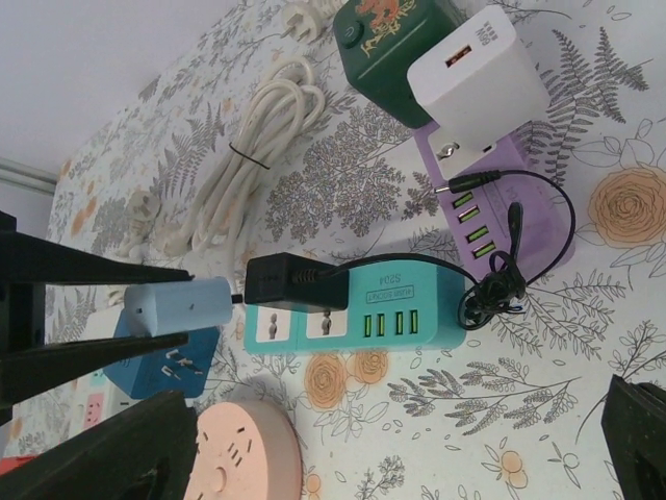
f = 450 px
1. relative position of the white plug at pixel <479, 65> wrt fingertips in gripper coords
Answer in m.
0.028 metres to the right, 0.063 metres up, 0.132 metres forward
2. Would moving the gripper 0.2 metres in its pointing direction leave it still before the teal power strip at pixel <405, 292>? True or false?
false
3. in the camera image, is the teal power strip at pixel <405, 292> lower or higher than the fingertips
higher
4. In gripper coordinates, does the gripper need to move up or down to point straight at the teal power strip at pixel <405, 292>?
down
